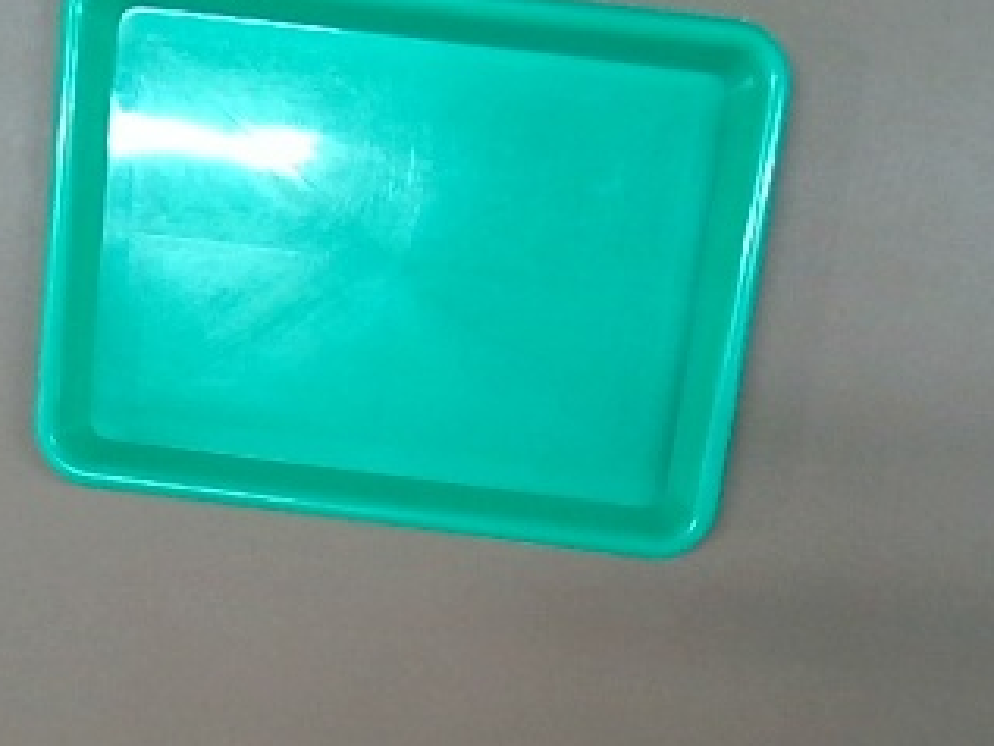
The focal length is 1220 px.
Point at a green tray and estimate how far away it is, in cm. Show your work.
Location: (406, 255)
Edge pixels: (56, 216), (751, 294)
Apparent size = sqrt((751 - 56)^2 + (294 - 216)^2) = 699 px
True size: about 33.3 cm
Depth = focal length * true size / apparent size = 1220 * 33.3 / 699 = 58.1 cm
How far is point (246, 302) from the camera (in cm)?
60.7
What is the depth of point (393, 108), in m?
0.58
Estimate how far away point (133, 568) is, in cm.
63.6
